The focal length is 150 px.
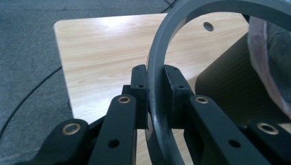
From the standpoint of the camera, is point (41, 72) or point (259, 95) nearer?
point (259, 95)

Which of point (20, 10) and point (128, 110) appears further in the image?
point (20, 10)

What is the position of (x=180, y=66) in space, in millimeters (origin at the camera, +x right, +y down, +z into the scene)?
(113, -52, 478)

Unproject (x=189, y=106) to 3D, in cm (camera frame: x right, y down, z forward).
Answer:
(2.3, 1.2, 7.6)

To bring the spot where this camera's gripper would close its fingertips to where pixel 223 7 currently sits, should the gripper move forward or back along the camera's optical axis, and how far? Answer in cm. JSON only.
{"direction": "forward", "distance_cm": 5.5}

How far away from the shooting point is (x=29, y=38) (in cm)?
102.1

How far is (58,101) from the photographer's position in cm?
91.2

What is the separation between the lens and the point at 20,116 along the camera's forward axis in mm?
829

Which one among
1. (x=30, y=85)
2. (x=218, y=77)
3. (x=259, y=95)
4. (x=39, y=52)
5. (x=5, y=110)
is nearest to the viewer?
(x=259, y=95)

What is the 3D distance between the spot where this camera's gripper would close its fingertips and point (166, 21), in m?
0.052

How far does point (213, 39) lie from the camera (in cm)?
57.9

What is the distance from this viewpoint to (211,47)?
558mm

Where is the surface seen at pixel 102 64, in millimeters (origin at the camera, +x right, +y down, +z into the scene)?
(-117, -48, 405)

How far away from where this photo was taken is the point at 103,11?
1301 millimetres

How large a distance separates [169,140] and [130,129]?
1.48 inches

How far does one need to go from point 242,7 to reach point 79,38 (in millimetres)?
391

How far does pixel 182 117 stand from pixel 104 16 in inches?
54.63

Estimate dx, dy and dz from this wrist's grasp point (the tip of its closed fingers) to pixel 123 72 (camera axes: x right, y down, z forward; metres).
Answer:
(-0.065, -0.023, 0.307)

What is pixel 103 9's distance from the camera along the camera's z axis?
131.1cm

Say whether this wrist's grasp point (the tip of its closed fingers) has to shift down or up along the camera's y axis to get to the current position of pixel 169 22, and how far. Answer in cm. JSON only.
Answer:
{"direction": "up", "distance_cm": 4.7}

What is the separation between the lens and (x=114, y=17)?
48.5 centimetres

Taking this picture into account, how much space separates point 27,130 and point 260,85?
1.048 m

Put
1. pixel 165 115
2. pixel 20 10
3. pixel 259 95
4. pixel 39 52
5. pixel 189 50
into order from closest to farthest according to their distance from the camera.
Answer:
pixel 165 115 → pixel 259 95 → pixel 189 50 → pixel 39 52 → pixel 20 10

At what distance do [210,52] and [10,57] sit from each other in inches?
45.94

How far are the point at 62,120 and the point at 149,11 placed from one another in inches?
48.25

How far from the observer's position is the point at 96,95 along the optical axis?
14.50 inches
